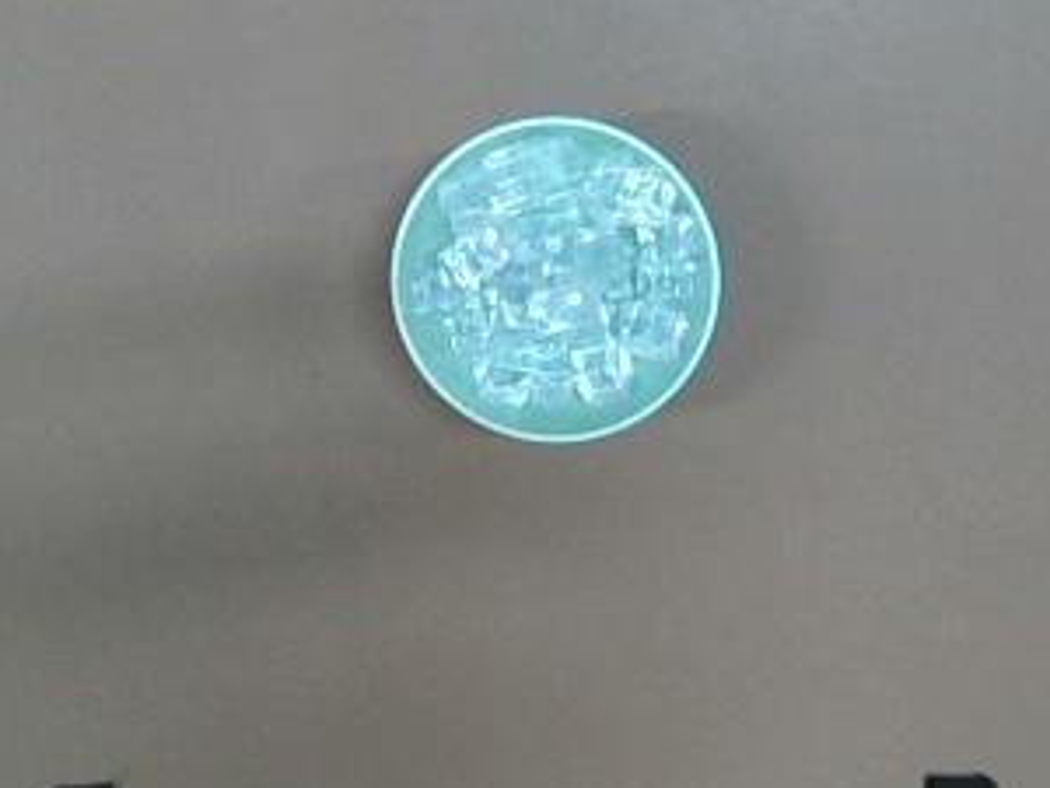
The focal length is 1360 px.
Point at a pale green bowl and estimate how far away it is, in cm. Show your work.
Position in the image: (418, 274)
Opposite edges: (390, 280), (722, 280)
Span in the image = 722 − 390 = 332 px
Physical span ≈ 13.7 cm
Distance from the camera = focal length × physical span / span in the image = 1360 × 13.7 / 332 = 56.1 cm
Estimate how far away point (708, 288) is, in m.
0.57
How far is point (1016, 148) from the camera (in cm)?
59.8
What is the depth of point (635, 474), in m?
0.62
